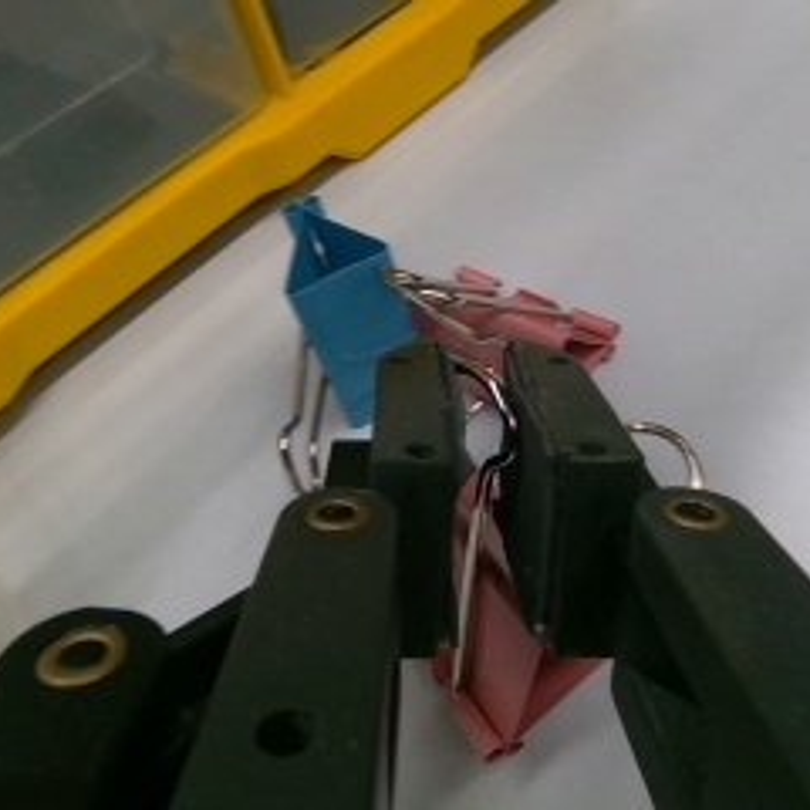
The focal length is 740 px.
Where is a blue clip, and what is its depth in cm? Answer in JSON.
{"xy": [352, 312], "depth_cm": 12.3}
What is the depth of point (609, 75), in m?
0.221
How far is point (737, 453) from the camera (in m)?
0.138
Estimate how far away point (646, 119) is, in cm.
20.5
